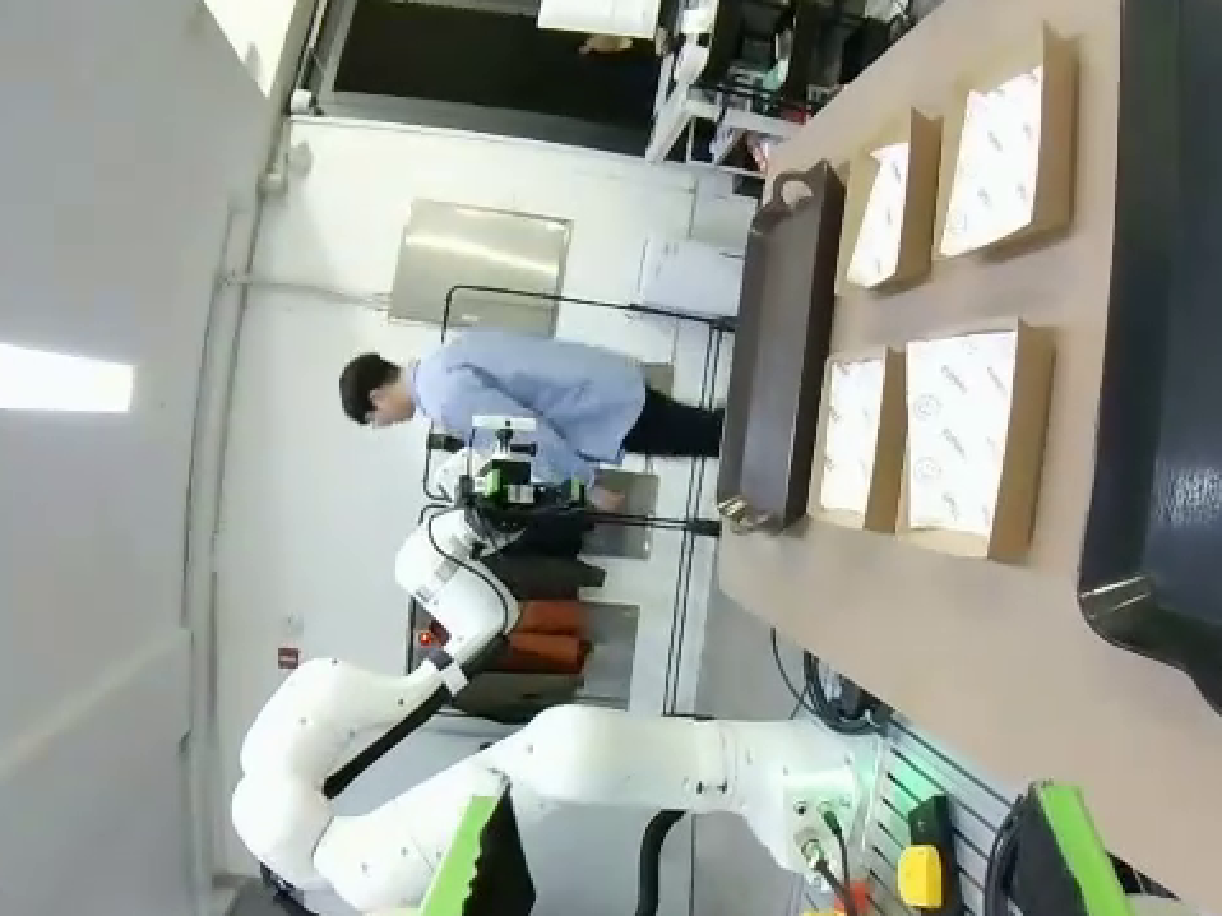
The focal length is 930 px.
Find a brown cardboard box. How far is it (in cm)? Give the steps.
Position in the image: (978, 384)
Edge pixels: (970, 555), (980, 331)
Apparent size = √((980 − 970)² + (555 − 331)²) = 224 px
True size ≈ 14.5 cm
Depth = focal length × true size ÷ apparent size = 930 × 14.5 ÷ 224 = 60.2 cm
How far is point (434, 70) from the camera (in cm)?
402.0
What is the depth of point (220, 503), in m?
3.856
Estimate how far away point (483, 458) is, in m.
1.085
